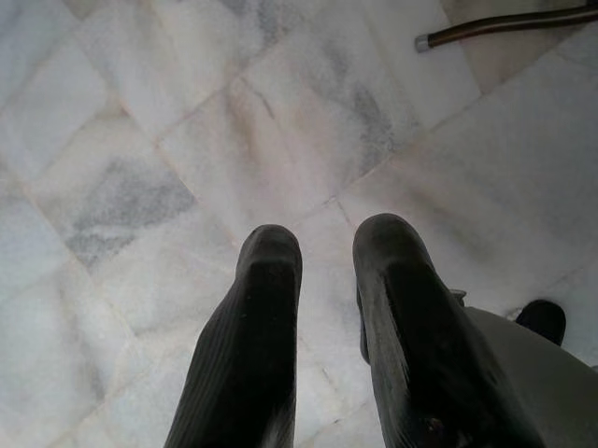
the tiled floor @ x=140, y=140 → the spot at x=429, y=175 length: 0.52 m
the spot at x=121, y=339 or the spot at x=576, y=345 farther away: The spot at x=121, y=339
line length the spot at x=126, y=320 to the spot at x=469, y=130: 0.71 m
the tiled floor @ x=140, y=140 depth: 0.71 m
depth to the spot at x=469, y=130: 0.64 m
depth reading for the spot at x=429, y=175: 0.65 m
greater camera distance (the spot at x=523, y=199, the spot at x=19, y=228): The spot at x=19, y=228
